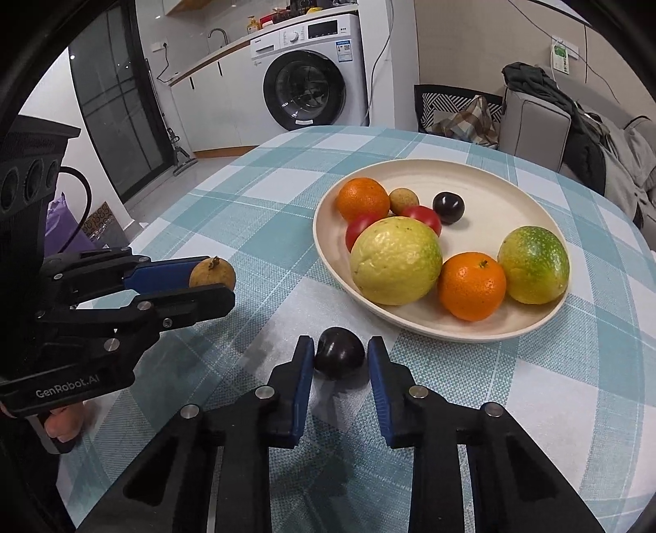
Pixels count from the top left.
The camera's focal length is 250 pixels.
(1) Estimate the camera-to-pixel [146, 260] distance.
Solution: 0.12 m
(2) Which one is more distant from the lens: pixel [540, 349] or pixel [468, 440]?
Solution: pixel [540, 349]
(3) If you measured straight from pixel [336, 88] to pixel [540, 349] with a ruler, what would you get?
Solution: 1.18 m
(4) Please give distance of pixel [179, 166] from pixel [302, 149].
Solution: 2.18 m
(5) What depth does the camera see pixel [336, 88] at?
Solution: 0.86 m
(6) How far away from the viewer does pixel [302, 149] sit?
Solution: 0.34 m
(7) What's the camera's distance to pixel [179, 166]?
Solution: 1.76 m
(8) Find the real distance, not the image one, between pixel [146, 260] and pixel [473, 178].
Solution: 0.28 m
